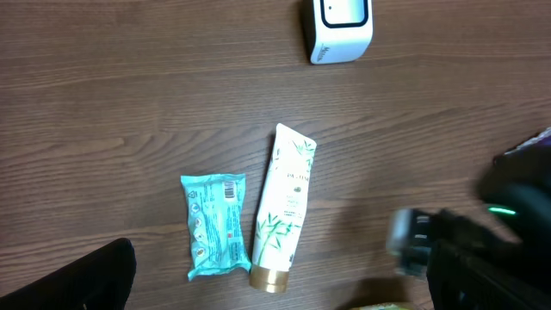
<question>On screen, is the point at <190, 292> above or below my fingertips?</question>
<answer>below</answer>
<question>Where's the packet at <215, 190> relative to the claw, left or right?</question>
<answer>left</answer>
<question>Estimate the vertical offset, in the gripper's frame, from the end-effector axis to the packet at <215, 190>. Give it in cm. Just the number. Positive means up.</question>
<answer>-13.1</answer>
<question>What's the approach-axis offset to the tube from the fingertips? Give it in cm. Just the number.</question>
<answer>22.3</answer>
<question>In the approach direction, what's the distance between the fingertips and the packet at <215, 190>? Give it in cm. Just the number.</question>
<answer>24.0</answer>
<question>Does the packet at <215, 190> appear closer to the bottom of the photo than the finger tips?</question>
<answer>no</answer>
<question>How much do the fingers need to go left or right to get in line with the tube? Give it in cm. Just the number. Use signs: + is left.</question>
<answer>-0.6</answer>
